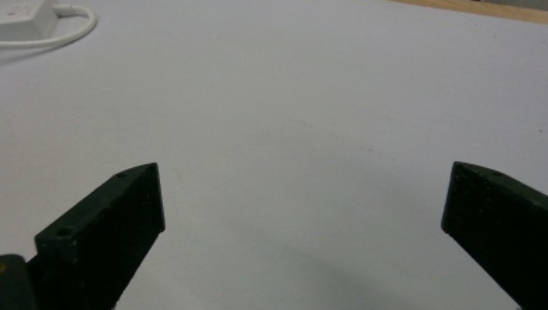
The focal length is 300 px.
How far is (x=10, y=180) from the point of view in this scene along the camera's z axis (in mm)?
183

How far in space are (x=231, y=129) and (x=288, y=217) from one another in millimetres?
77

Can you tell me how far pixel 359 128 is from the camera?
0.650 ft

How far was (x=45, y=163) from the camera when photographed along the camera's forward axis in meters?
0.191

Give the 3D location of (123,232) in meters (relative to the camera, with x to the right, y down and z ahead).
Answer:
(-0.036, 0.019, 0.072)

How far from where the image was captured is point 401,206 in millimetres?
157

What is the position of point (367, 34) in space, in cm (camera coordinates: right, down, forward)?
(8.9, -11.5, 28.5)

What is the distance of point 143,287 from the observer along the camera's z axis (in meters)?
0.136

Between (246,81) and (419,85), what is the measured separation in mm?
132

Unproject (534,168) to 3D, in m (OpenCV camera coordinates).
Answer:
(0.148, 0.008, 0.169)

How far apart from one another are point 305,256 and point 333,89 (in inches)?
5.25

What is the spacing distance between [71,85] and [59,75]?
1.01 inches

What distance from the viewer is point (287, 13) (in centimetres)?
32.7

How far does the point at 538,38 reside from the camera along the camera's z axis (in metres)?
0.265

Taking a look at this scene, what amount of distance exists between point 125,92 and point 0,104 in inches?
3.85

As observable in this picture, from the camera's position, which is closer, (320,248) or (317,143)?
(320,248)

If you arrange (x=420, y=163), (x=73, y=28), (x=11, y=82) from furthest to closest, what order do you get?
(x=73, y=28), (x=11, y=82), (x=420, y=163)

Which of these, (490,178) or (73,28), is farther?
(73,28)

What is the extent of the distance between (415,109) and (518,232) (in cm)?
15.4

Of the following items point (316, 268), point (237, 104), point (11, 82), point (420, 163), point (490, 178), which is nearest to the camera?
point (490, 178)

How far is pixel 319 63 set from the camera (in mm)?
254

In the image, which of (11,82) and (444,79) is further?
(11,82)

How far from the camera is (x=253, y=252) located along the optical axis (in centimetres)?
14.5
